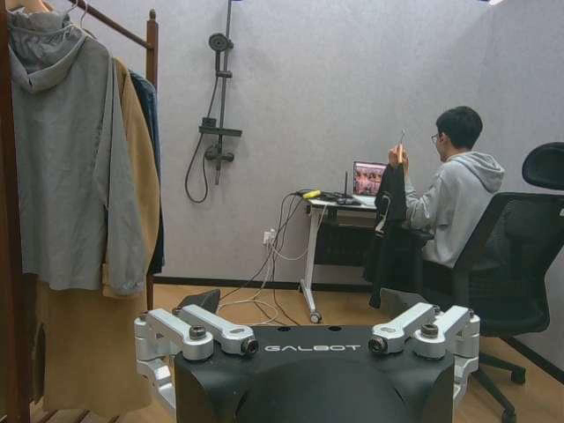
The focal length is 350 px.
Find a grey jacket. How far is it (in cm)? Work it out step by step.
Pixel: (79, 207)
Edges: (69, 22), (86, 288)
Span in pixels = sqrt((86 - 69)^2 + (288 - 22)^2) = 267 px
Actual span ≈ 65.6 cm
Depth = focal length * actual span / span in pixels = 350 * 65.6 / 267 = 86.0 cm
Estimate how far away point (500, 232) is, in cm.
132.7
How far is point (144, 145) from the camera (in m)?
0.968
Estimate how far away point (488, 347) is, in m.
2.044
